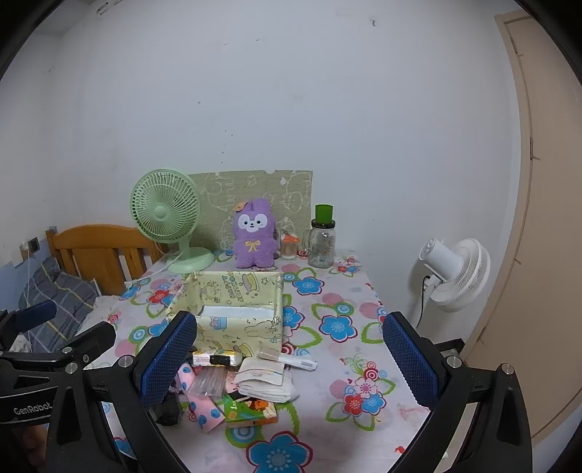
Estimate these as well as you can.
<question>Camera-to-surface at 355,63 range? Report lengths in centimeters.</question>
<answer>Looks like 54.3cm.</answer>
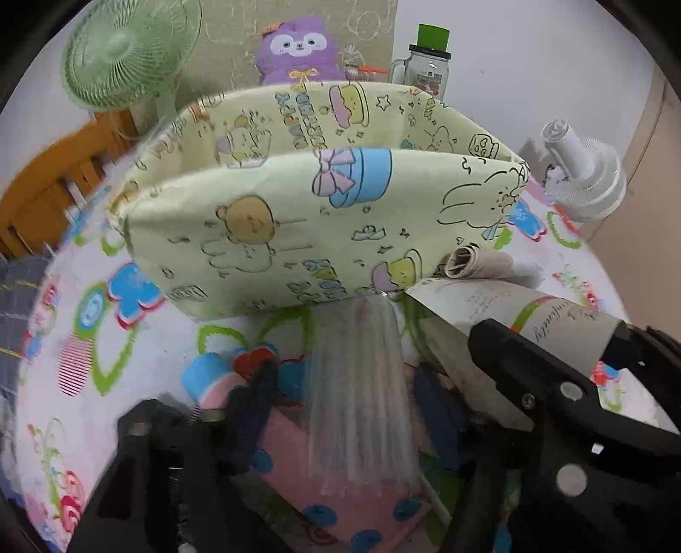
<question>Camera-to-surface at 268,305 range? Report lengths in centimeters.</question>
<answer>Looks like 14.5cm.</answer>
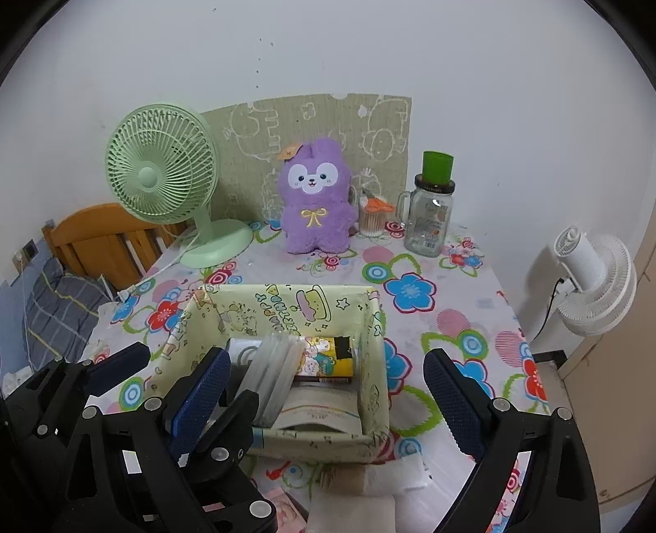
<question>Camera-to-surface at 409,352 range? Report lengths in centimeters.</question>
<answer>Looks like 29.4cm.</answer>
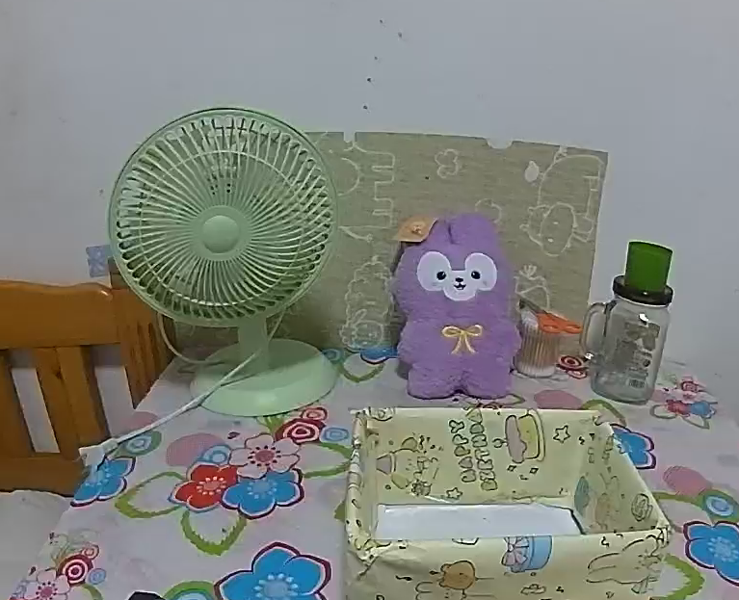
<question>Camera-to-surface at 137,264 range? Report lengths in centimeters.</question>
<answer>Looks like 54.3cm.</answer>
